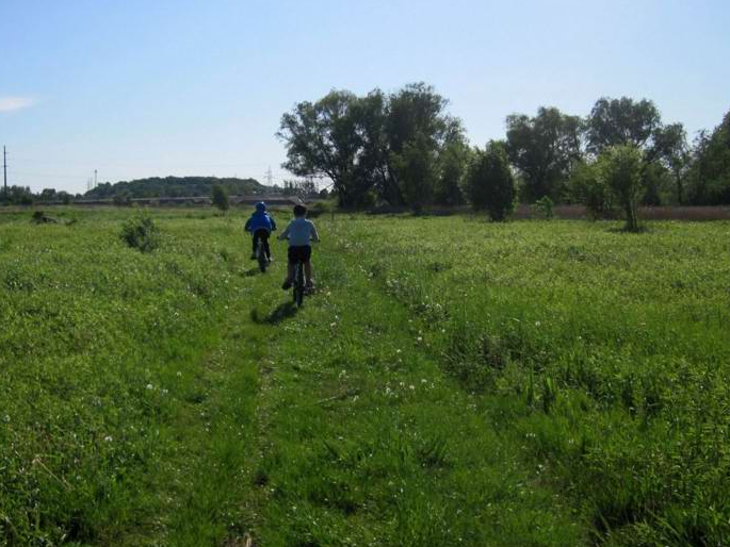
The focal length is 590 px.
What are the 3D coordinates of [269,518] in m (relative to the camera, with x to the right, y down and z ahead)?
(-0.81, 2.06, 5.02)

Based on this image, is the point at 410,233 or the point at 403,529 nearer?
the point at 403,529

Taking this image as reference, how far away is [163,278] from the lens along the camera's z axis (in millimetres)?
14458

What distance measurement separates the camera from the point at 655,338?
905 cm

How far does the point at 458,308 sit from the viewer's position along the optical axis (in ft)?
39.3

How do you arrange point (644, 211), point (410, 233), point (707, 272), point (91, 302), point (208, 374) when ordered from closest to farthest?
point (208, 374), point (91, 302), point (707, 272), point (410, 233), point (644, 211)

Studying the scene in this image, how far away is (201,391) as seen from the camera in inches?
313

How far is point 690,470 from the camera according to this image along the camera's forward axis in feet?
17.0

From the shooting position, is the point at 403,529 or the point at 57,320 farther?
the point at 57,320

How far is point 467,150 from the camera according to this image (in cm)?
7886

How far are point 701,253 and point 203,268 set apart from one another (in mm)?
16921

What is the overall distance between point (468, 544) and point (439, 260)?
15492 millimetres

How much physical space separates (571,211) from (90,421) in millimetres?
68520

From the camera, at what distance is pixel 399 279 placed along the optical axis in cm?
1616

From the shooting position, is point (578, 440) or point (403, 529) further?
point (578, 440)

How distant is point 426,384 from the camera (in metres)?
8.33

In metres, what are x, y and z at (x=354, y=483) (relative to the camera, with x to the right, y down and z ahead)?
(-0.11, 1.92, 5.50)

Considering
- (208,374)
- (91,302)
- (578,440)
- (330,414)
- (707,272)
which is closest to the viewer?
(578,440)

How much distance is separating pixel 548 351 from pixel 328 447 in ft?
13.7

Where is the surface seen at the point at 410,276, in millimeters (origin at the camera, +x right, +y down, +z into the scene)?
(1227, 66, 16273)

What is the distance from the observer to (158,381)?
7.84 metres

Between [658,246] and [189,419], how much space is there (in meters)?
21.9

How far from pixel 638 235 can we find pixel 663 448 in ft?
92.3
